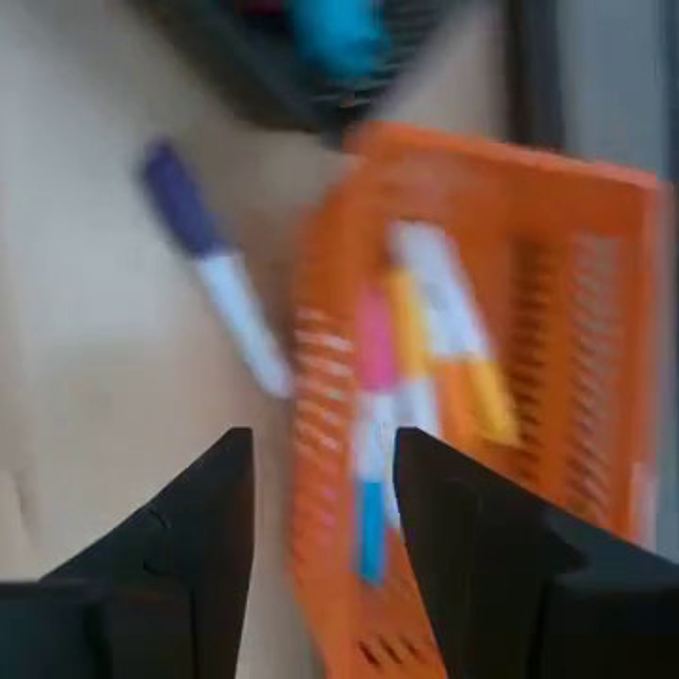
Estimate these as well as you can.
Seen from the wrist camera, is moving the orange bin @ [551, 217] toward the purple-capped white marker @ [185, 215] a move to the right or to the left?
[A] left
[B] right
Answer: A
Does moving the gripper forward 14 cm result in the fingertips stopping short of the purple-capped white marker @ [185, 215]?
[A] No
[B] Yes
Answer: A
